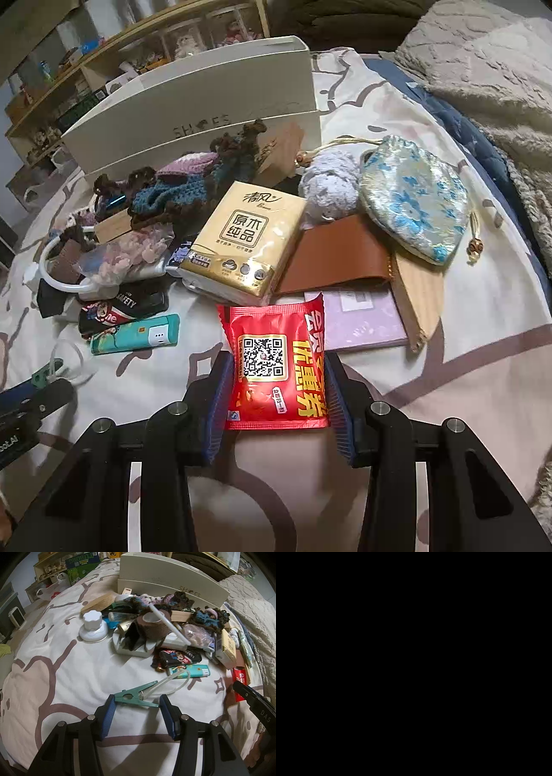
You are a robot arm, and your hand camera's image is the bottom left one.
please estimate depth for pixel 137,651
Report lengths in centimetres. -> 12.6 centimetres.
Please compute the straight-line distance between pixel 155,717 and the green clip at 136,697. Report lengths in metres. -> 0.032 metres.
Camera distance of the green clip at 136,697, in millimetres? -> 104 millimetres.
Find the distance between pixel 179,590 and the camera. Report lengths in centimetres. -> 18.6 centimetres.
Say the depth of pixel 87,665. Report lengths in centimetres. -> 11.9 centimetres.
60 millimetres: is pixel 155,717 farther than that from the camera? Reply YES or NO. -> YES.
